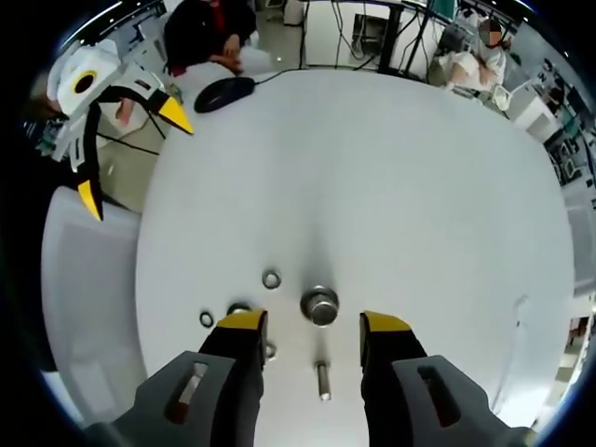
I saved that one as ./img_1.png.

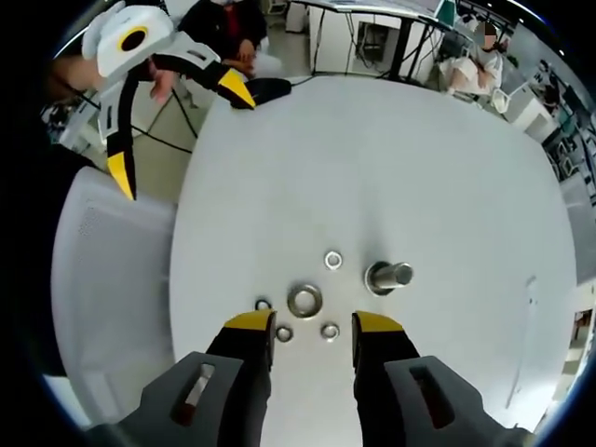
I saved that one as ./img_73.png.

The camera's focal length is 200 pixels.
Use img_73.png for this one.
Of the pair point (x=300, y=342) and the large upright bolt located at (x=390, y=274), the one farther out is point (x=300, y=342).
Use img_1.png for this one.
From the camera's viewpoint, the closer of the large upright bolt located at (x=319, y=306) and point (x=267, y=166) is the large upright bolt located at (x=319, y=306).
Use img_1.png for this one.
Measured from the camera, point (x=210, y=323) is 18.0 centimeters away.
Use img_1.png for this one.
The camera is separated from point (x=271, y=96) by 26.4 centimeters.
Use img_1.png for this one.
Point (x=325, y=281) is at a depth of 19.0 centimeters.
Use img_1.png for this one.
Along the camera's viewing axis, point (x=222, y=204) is 21.6 centimeters out.
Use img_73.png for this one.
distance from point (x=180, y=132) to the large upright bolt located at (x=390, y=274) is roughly 159.9 centimeters
